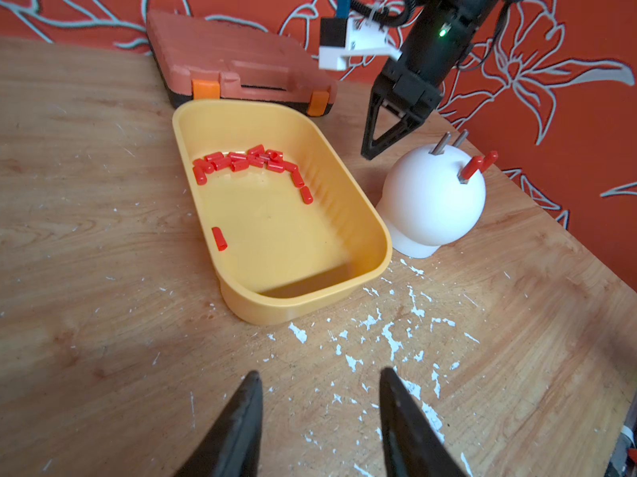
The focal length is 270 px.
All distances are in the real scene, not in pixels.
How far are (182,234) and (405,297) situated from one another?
0.810 ft

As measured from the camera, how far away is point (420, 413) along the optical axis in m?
0.07

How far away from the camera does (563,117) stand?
0.60m

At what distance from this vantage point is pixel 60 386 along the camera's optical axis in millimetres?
173

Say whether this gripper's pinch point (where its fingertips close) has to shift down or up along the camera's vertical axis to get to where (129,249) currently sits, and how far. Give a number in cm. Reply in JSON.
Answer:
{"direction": "up", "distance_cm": 3.9}

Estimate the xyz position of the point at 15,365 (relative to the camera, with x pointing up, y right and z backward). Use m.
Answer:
(-0.075, -0.192, -0.172)

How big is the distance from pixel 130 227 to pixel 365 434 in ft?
0.87

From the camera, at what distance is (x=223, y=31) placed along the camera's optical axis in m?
0.44

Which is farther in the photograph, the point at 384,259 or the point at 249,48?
the point at 249,48

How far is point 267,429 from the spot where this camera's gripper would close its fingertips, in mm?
133

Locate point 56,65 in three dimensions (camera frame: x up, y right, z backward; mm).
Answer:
(212, -344, -344)

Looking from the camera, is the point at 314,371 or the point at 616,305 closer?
the point at 314,371

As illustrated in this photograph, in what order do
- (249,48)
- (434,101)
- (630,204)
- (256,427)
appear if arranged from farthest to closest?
(630,204) → (249,48) → (434,101) → (256,427)

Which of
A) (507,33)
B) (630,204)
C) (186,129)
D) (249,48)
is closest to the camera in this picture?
(186,129)

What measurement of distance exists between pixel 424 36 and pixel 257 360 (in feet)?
1.04

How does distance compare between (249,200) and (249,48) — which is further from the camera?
(249,48)

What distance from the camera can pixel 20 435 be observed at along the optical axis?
0.514 feet

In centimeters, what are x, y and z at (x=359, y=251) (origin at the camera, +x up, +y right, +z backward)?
(-1.3, 4.6, -29.5)

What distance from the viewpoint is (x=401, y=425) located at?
7.1 centimetres

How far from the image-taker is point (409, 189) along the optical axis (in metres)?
0.31

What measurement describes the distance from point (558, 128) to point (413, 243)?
567 millimetres

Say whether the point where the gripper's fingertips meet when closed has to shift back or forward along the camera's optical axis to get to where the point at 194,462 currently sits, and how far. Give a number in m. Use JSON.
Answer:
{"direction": "back", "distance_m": 0.034}

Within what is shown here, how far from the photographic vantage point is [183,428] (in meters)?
0.18

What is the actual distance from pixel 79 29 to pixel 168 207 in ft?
1.13

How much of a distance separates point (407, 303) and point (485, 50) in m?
0.75

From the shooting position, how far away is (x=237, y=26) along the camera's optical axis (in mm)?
488

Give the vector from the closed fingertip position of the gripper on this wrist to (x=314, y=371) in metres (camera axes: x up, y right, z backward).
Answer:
(-0.057, -0.003, -0.133)
